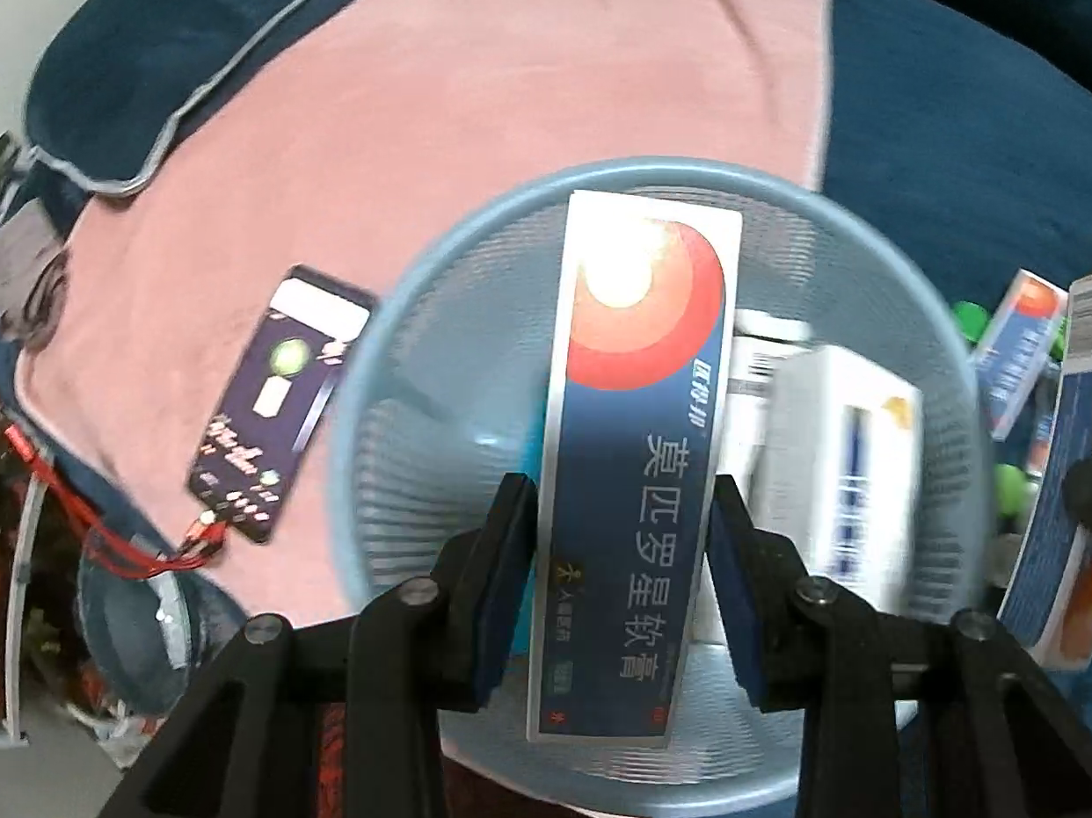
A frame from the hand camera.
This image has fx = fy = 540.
the box width (real) (metres) = 0.034
the pink sheet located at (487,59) depth estimate (metres) = 0.362
the box distance from lens (metres) = 0.104
